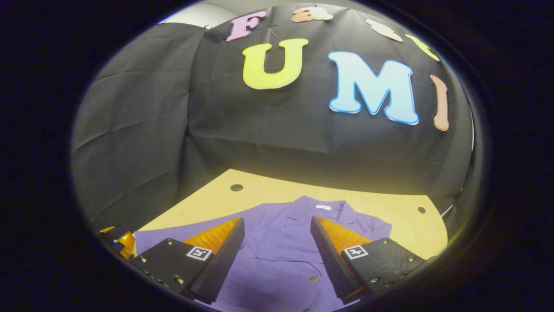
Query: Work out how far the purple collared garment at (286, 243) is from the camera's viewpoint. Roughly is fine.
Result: 28 centimeters.
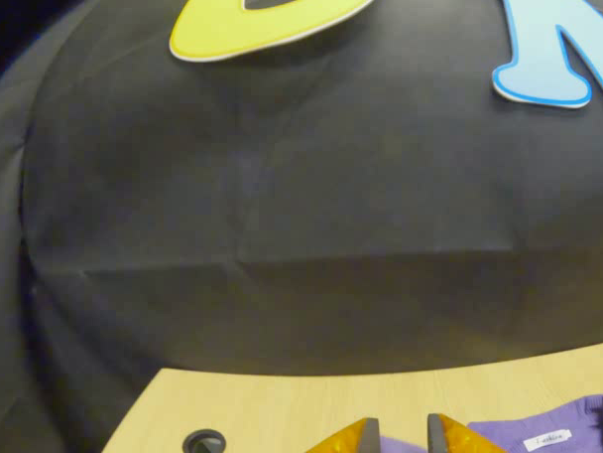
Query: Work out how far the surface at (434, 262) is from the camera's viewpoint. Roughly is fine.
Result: 33 centimeters.
